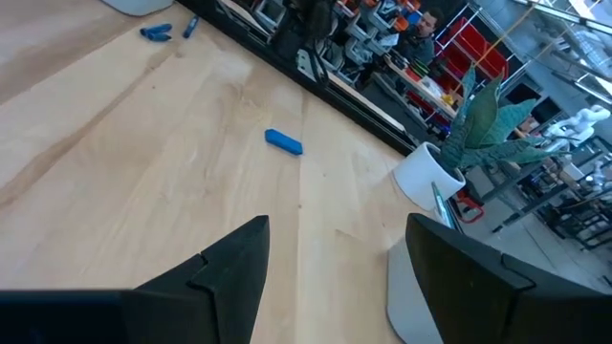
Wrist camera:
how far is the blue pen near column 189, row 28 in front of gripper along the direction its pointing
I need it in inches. 14.5in.
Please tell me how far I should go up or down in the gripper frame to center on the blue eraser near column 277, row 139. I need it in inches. It's 1.4in down in the gripper's frame.
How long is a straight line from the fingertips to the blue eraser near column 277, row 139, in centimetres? Approximately 27.0cm.
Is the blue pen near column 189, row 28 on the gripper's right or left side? Hmm, left.
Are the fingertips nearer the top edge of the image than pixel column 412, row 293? Yes.
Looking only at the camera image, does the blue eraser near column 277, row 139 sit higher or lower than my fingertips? The blue eraser near column 277, row 139 is higher in the camera image.
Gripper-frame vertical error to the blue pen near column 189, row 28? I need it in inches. It's 3.7in up.
